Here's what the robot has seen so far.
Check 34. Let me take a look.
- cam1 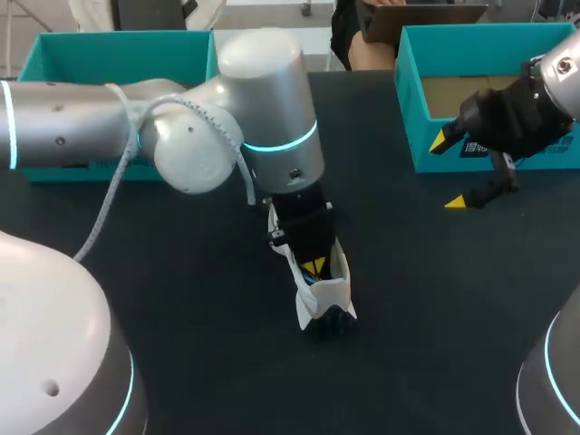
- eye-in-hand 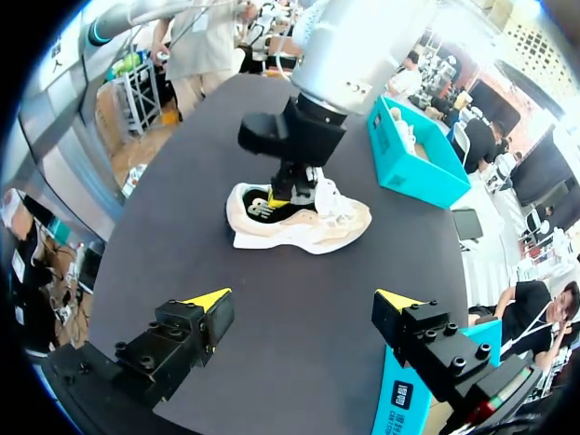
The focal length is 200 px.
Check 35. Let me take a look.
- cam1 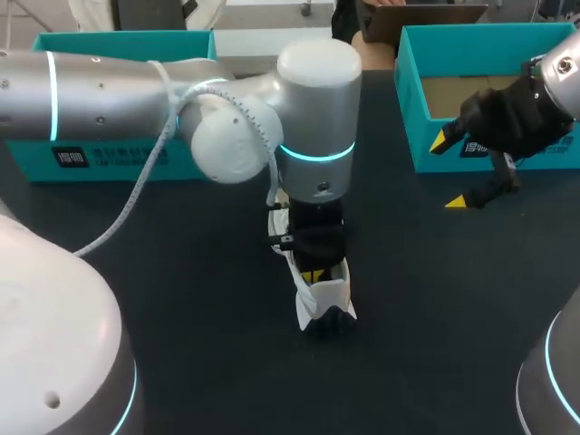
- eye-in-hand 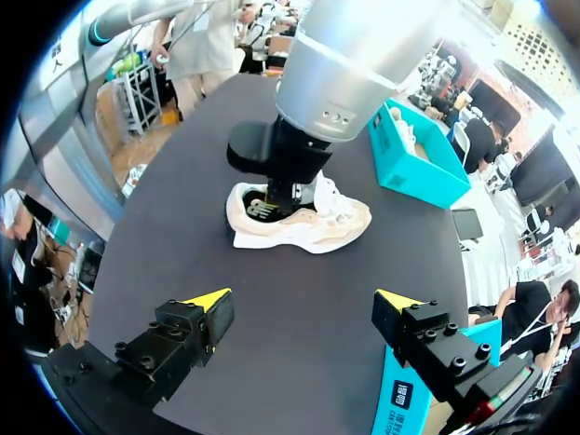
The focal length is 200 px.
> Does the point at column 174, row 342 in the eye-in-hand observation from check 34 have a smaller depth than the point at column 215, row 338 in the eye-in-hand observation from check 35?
Yes.
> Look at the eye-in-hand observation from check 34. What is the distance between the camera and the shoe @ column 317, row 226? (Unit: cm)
33.0 centimetres.
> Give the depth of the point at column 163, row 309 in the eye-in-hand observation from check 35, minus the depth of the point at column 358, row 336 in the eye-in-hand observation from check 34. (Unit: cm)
-23.8 centimetres.
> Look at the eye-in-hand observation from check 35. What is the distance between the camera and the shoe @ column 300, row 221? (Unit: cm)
31.2 centimetres.
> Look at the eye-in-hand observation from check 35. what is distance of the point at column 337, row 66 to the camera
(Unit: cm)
10.2 centimetres.
